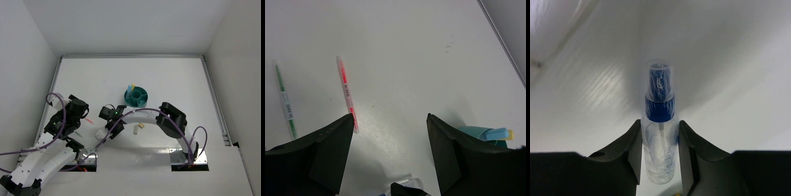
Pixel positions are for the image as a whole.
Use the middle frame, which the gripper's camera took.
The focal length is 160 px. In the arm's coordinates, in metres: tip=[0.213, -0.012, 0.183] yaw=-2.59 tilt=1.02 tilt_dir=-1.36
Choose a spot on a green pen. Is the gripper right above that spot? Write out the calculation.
Green pen: at (285, 99)
Going straight down, the gripper lands at: (347, 113)
Gap right in the picture ≈ -0.102 m
Gap up in the picture ≈ 0.025 m
Picture right, in the arm's axes = (cos(yaw), sin(yaw)) = (cos(-2.59), sin(-2.59)) = (-0.852, -0.524)
Picture up, in the arm's axes = (-sin(yaw), cos(yaw)) = (0.524, -0.852)
Move = gap right × picture right + gap up × picture up = -0.102 × (-0.852, -0.524) + 0.025 × (0.524, -0.852) = (0.100, 0.032) m
New position = tip + move = (0.213, -0.012) + (0.100, 0.032) = (0.313, 0.020) m
Distance to move = √(0.100² + 0.032²) = 0.105 m
Lined up (within 0.02 m)? 0.105 ≥ 0.02, so no
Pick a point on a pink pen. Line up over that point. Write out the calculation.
Pink pen: at (348, 94)
Going straight down, the gripper lands at: (347, 113)
Gap right in the picture ≈ -0.001 m
Gap up in the picture ≈ 0.037 m
Picture right, in the arm's axes = (cos(yaw), sin(yaw)) = (cos(-2.59), sin(-2.59)) = (-0.852, -0.524)
Picture up, in the arm's axes = (-sin(yaw), cos(yaw)) = (0.524, -0.852)
Move = gap right × picture right + gap up × picture up = -0.001 × (-0.852, -0.524) + 0.037 × (0.524, -0.852) = (0.020, -0.031) m
New position = tip + move = (0.213, -0.012) + (0.020, -0.031) = (0.233, -0.043) m
Distance to move = √(0.020² + (-0.031)²) = 0.037 m
Lined up to begin with (within 0.02 m)? 0.037 ≥ 0.02, so no
